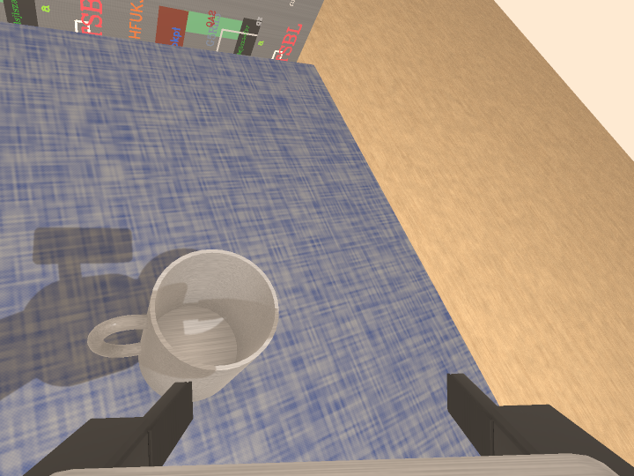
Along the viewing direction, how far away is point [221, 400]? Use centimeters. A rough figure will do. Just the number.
35
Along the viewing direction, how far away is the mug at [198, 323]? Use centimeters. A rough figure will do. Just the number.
37
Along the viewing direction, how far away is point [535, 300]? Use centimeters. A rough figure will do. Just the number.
186
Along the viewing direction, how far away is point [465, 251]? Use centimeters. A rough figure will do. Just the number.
182
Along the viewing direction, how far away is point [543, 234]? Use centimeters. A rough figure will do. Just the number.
222
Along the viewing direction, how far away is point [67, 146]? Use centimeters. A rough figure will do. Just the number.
41
